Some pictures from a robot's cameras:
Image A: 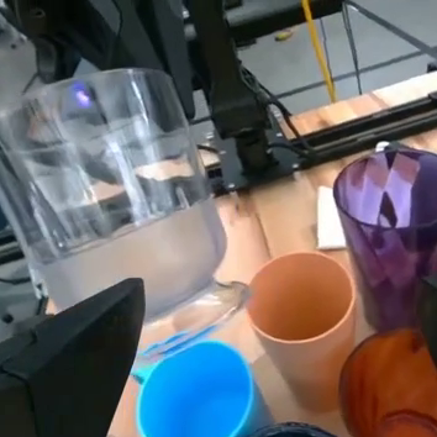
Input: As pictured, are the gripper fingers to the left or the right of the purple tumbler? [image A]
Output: Left.
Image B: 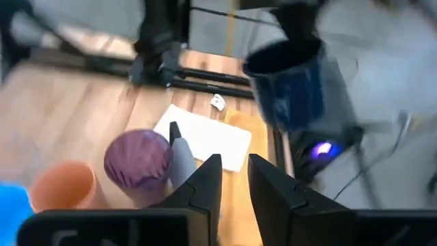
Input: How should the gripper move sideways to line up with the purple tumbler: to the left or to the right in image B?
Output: Left.
